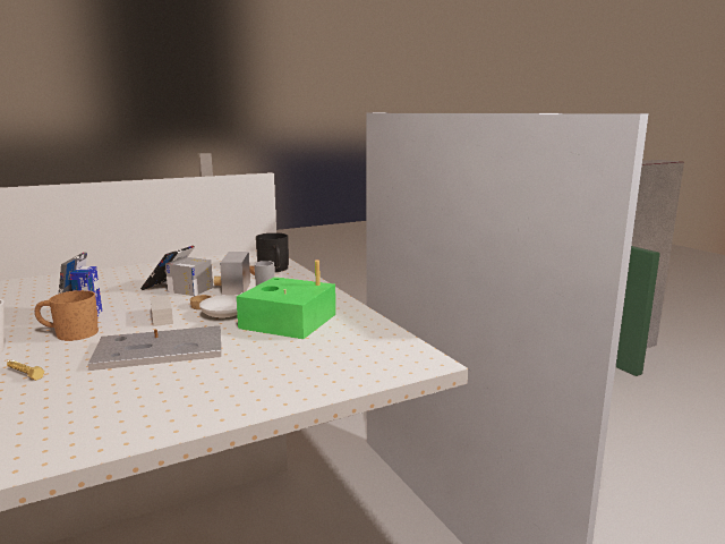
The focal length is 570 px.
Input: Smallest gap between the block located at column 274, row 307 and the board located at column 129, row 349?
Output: 33 mm
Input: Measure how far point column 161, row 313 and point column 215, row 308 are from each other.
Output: 116 mm
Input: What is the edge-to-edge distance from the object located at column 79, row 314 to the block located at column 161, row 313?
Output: 96 mm
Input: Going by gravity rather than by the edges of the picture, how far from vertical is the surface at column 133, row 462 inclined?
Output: 0 degrees
